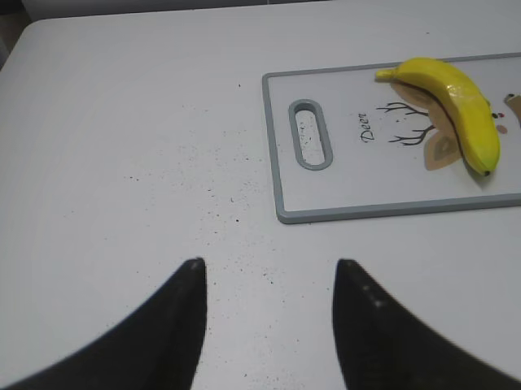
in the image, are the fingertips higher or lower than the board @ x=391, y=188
In the image, the fingertips appear lower than the board @ x=391, y=188.
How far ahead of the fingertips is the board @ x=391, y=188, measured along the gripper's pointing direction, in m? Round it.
It's 0.27 m.
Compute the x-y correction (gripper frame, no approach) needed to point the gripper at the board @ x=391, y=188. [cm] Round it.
Go 12 cm right and 7 cm down.
